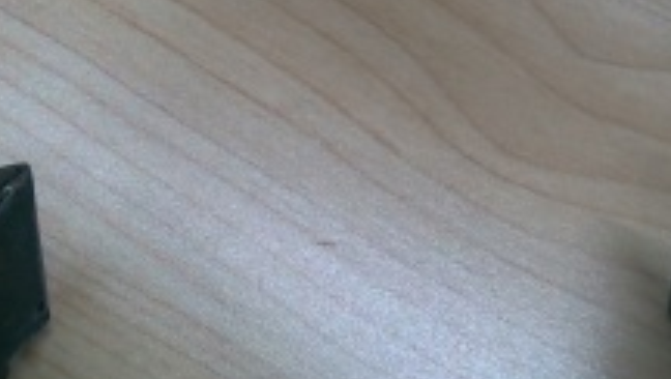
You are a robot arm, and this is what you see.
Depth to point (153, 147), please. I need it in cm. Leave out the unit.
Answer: 11
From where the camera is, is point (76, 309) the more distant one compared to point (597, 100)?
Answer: No
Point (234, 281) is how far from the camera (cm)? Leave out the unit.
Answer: 10
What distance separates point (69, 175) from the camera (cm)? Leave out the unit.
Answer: 10
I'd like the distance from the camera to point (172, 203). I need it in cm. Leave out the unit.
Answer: 10
